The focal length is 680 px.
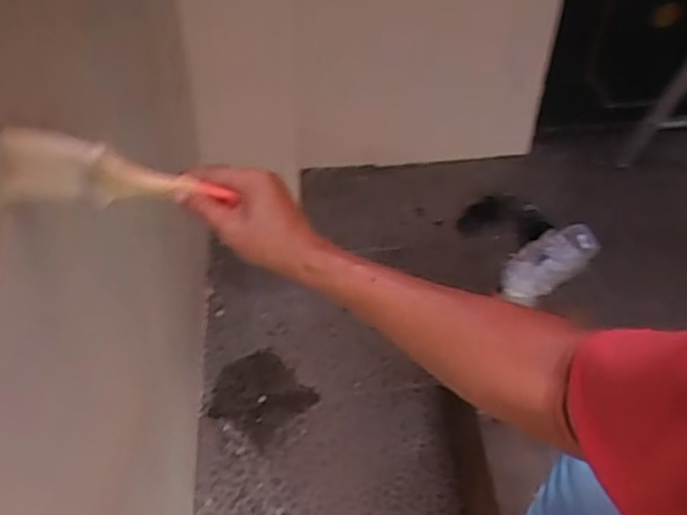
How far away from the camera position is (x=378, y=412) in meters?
1.633

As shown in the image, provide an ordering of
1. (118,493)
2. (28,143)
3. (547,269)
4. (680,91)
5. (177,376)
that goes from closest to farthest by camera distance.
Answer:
(28,143) → (547,269) → (118,493) → (177,376) → (680,91)

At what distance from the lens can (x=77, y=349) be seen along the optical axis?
146.5cm

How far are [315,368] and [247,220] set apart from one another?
1.181 meters

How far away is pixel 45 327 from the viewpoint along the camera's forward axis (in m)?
1.421

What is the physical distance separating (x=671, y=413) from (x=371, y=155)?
6.685 feet

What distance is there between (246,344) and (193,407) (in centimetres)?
22.9

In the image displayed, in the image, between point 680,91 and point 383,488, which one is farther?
point 680,91

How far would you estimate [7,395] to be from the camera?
1.365 m

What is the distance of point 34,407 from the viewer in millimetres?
1394

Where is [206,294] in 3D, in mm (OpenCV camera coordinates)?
(-378, 101, 1900)

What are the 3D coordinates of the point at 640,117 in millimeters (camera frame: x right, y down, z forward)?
(962, -455, 2131)

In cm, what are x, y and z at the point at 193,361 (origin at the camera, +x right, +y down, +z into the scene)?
(-37.2, 25.8, 171.5)

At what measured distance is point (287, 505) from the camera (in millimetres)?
1475

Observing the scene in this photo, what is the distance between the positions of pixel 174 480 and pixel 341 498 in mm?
378

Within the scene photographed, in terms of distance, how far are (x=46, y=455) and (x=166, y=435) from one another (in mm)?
271

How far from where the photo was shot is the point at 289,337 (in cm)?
177.9

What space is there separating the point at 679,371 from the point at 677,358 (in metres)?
0.011

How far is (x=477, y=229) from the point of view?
2.011 metres

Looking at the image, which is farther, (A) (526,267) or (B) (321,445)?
(B) (321,445)

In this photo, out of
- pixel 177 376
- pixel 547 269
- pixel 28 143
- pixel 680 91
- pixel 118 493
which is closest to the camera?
pixel 28 143

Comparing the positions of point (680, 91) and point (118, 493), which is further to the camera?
point (680, 91)

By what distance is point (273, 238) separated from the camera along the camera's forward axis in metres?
0.561
